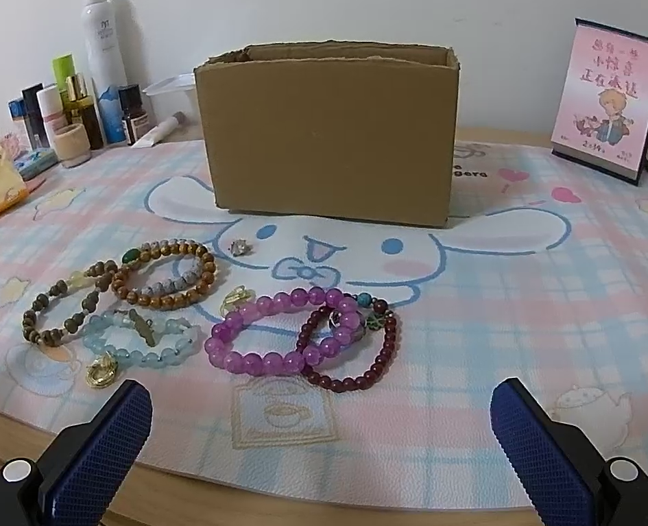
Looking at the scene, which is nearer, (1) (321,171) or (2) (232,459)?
(2) (232,459)

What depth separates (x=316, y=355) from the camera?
190mm

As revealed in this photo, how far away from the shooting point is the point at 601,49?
32.9 cm

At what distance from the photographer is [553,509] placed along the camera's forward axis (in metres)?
0.068

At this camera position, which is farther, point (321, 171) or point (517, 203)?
point (517, 203)

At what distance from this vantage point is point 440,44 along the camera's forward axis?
45.8 centimetres

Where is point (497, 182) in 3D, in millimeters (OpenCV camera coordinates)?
(155, -73, 351)

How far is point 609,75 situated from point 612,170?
3.92 inches

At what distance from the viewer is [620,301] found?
21.4 cm

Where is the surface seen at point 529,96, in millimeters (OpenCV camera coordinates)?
(264, -215, 469)

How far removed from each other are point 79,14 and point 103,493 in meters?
0.681

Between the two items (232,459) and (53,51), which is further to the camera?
(53,51)

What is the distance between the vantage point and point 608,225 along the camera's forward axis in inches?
11.14

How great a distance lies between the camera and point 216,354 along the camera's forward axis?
0.203 meters

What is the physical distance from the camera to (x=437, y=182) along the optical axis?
0.270 meters

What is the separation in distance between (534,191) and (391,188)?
147mm

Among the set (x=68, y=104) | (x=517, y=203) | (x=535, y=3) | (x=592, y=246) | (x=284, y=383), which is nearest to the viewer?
(x=284, y=383)

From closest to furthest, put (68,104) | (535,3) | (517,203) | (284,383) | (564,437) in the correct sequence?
(564,437) → (284,383) → (517,203) → (535,3) → (68,104)

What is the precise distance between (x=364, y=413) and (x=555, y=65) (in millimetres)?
497

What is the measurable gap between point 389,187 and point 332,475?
0.191m

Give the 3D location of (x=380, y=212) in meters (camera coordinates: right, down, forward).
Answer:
(0.039, -0.036, 0.294)

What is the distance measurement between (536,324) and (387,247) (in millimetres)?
110

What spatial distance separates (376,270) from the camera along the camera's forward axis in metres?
0.259
